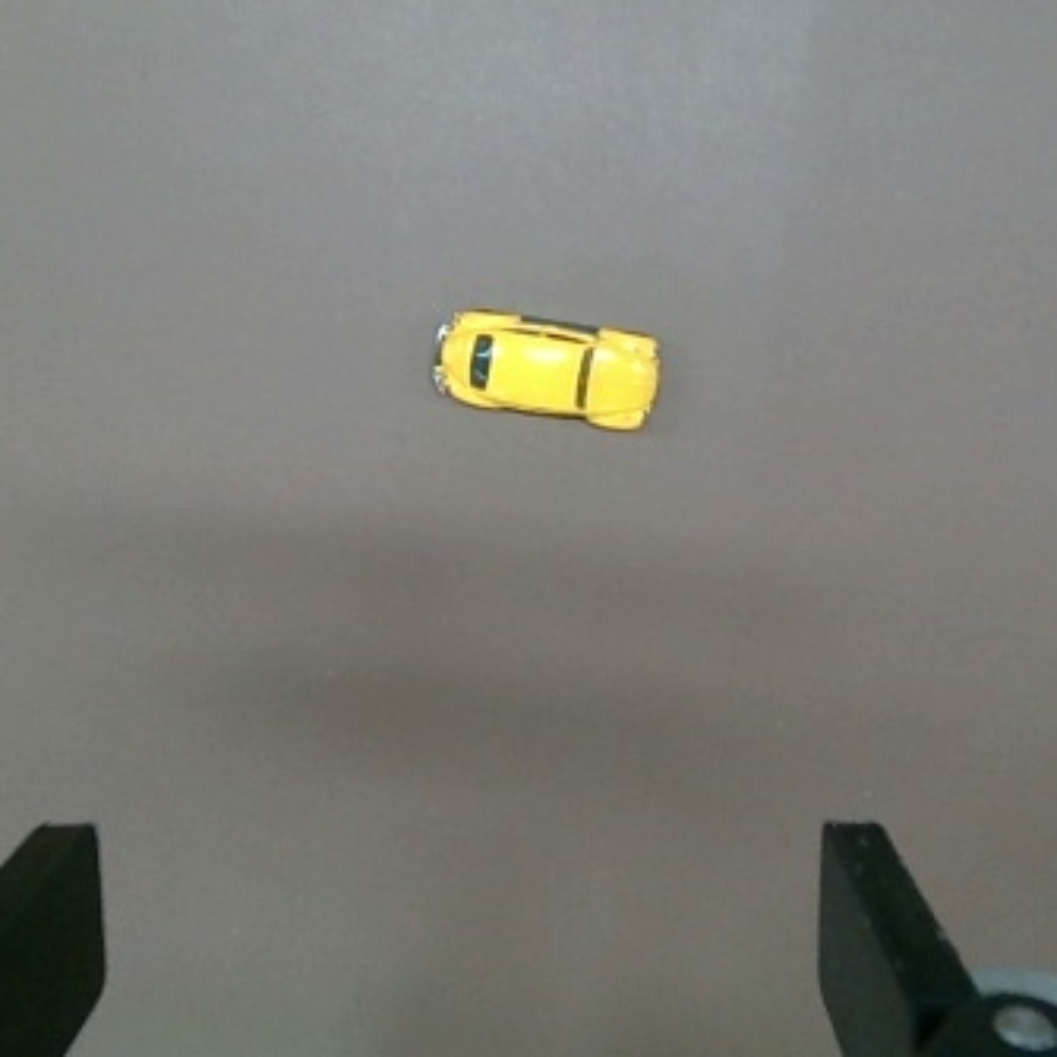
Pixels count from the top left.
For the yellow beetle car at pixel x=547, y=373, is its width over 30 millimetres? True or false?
True
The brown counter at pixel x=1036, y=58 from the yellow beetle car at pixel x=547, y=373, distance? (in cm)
My estimate is 28.6 centimetres.
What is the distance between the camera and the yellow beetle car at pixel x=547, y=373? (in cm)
Roughly 58.1 centimetres.
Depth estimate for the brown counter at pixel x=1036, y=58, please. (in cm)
Somewhere near 59.6 centimetres.
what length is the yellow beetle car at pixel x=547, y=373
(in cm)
It comes to about 10.8 centimetres.
